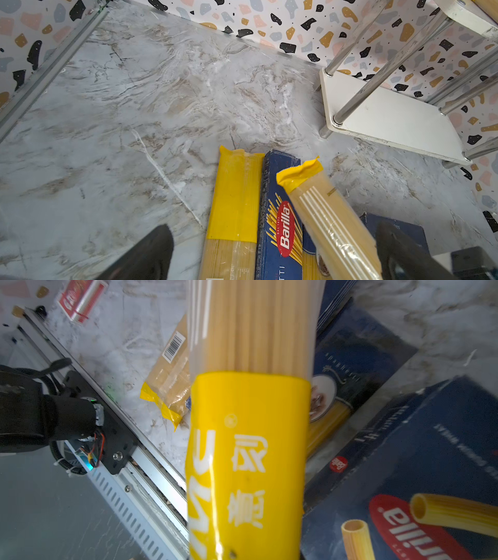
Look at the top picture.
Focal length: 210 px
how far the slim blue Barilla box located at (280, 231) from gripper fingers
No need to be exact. 27 cm
